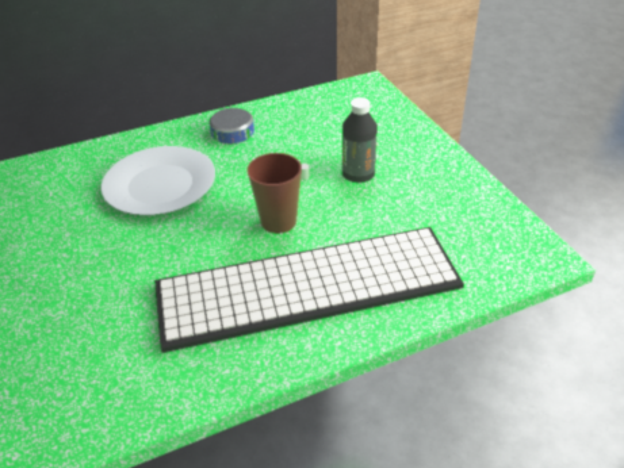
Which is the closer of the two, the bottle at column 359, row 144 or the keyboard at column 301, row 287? That would be the keyboard.
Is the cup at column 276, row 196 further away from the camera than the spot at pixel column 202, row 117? Nope
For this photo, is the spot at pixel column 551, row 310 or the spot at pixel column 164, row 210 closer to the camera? The closer one is the spot at pixel column 164, row 210.
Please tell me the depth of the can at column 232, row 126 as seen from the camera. 1.207 metres or so.
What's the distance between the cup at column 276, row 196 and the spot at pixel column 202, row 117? About 0.414 metres.
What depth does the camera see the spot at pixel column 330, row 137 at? The depth is 1.234 metres.
